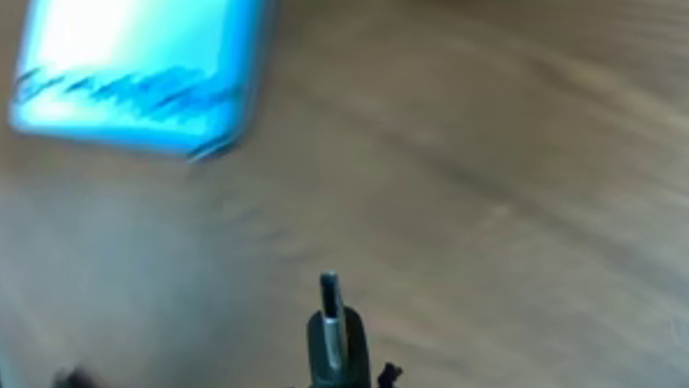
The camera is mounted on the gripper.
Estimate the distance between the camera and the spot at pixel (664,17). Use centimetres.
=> 33.7
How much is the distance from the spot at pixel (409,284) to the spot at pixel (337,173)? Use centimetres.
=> 8.5
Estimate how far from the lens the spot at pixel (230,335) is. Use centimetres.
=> 50.6
